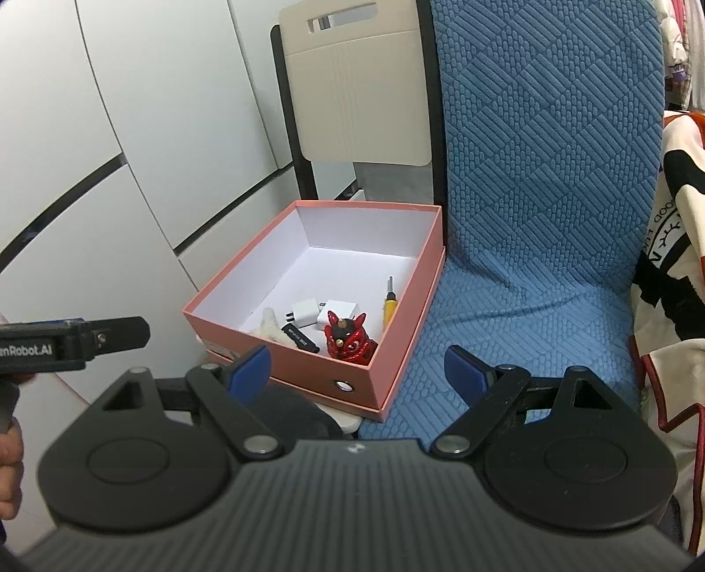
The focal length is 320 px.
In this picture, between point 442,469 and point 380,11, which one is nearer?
point 442,469

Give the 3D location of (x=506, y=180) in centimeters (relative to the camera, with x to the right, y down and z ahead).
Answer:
(23.2, -14.3, 46.6)

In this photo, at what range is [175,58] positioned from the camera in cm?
49.7

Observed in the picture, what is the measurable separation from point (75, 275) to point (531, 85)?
2.624 ft

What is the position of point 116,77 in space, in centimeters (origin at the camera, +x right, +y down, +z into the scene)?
(-44.5, -36.0, 40.7)

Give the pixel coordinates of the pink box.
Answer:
(399,308)

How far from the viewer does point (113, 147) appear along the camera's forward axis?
17.77 inches

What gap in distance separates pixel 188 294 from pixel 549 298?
0.718m

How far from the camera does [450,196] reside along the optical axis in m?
0.523

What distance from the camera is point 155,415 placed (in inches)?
2.29

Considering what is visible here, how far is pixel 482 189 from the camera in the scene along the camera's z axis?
49.4 centimetres

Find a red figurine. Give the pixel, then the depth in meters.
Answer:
(348, 339), 0.408 meters

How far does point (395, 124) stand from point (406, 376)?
1.331ft

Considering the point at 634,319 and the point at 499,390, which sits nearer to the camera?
the point at 499,390

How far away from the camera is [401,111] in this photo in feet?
1.649

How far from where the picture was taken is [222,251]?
737 mm

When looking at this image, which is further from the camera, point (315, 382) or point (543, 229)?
point (543, 229)

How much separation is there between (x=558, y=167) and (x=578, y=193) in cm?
5.3

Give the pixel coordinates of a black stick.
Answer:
[302, 341]

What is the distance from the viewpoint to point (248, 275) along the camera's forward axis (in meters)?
0.576
